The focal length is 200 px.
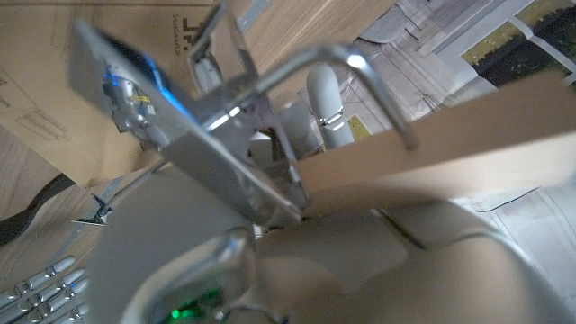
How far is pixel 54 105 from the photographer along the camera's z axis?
0.138 m

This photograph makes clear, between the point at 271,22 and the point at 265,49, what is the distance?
1.62 inches

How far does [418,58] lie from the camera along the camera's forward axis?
15.43 inches

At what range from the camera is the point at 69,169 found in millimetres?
194

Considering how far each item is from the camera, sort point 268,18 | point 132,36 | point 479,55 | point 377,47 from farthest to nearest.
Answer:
1. point 377,47
2. point 479,55
3. point 268,18
4. point 132,36

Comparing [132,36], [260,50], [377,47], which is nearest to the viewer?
[132,36]

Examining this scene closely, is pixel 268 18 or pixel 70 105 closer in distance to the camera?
pixel 70 105

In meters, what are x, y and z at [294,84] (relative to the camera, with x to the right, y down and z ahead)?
(0.026, -0.175, 0.459)

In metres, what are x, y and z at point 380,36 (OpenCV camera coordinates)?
(0.207, -0.257, 0.428)

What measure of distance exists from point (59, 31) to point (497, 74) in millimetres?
540

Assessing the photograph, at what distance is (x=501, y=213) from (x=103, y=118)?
1.814 feet

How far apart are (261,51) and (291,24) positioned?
0.057 m

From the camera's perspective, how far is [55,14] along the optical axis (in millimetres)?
105

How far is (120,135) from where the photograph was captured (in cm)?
19.4

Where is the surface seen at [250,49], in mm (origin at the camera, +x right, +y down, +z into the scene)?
(-49, -160, 297)

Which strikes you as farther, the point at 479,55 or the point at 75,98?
the point at 479,55

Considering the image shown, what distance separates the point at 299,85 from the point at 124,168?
37.4cm

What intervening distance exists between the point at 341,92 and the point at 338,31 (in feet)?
0.375

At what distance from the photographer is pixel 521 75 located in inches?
12.85

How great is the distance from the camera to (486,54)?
0.348m

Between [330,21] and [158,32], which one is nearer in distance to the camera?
[158,32]

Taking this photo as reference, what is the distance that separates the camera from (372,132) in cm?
41.5

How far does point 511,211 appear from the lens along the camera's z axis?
32.9 centimetres
